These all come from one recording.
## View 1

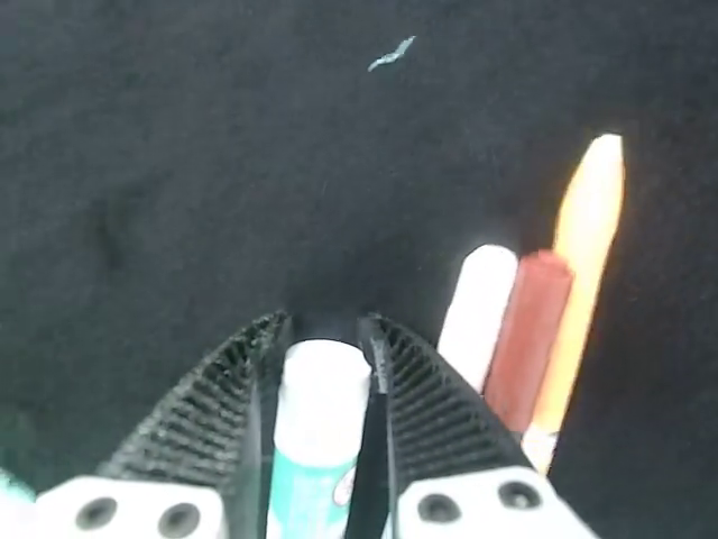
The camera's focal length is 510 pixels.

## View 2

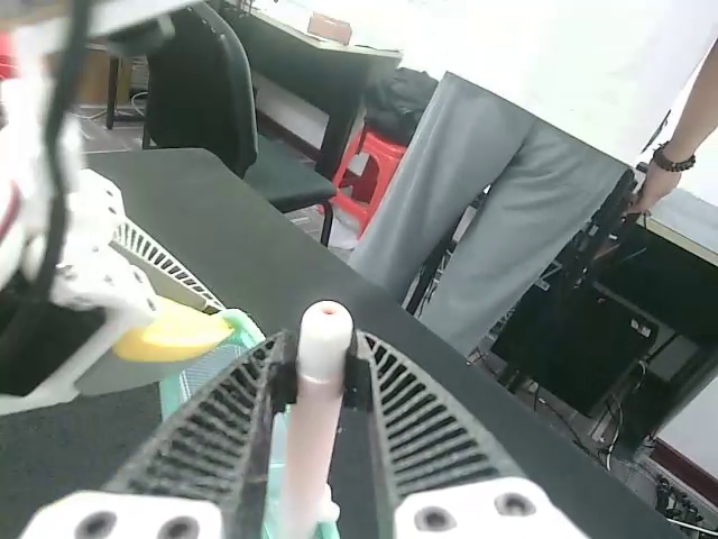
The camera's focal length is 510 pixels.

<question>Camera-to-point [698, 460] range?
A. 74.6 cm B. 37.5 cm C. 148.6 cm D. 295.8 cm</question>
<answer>C</answer>
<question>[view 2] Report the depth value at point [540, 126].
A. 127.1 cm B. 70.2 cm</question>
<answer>B</answer>
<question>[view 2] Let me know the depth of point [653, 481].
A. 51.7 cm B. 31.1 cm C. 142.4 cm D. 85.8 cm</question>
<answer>C</answer>
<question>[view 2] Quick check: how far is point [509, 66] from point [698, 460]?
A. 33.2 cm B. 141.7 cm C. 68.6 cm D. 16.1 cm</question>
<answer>B</answer>
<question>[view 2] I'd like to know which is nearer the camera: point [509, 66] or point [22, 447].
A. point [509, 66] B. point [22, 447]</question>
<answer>B</answer>
